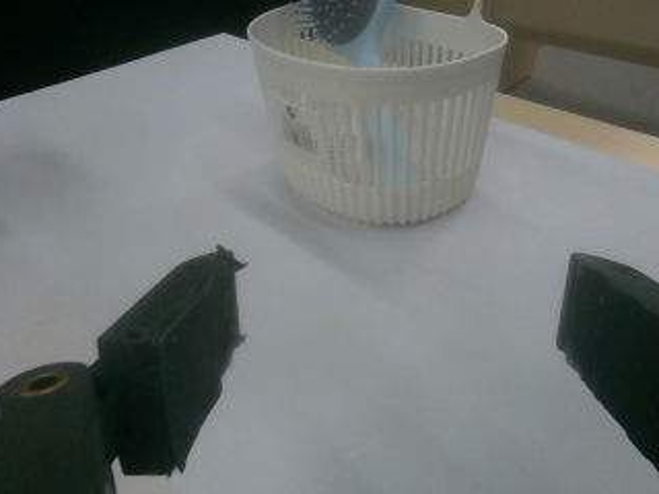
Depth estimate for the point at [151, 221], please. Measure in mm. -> Depth: 311 millimetres.
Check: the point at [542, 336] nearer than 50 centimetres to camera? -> yes
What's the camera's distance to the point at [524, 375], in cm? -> 20.0 centimetres or so.
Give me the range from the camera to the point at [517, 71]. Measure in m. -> Depth: 1.935 metres.
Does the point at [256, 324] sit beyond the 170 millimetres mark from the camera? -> yes
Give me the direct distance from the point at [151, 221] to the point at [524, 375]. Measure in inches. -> approx 9.8 inches
